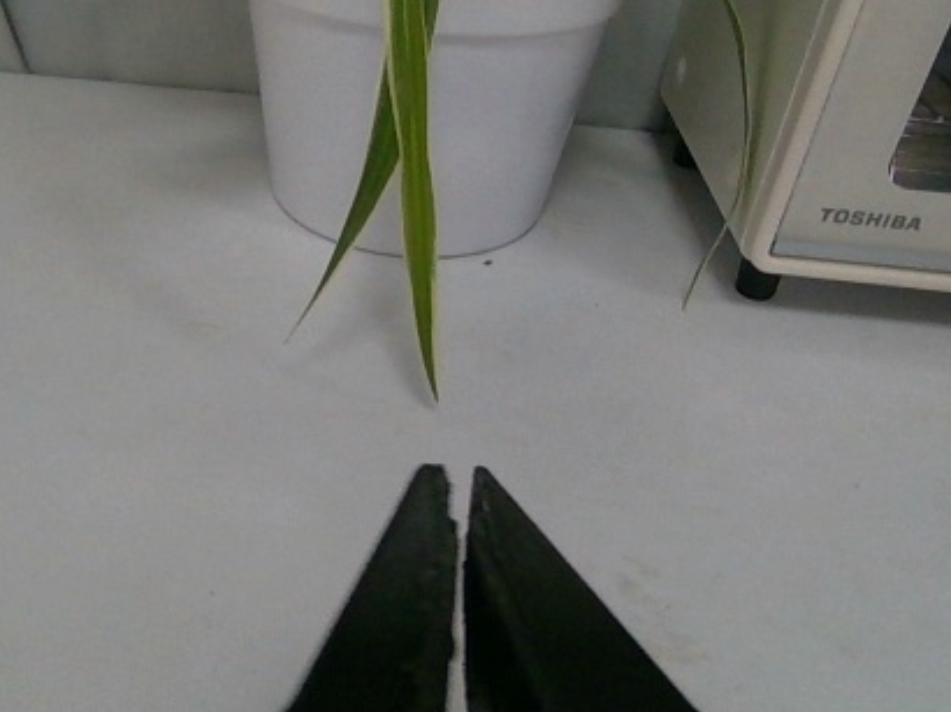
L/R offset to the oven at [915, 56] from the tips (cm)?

19.2 cm to the right.

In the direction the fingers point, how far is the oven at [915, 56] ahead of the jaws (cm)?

25.6 cm.

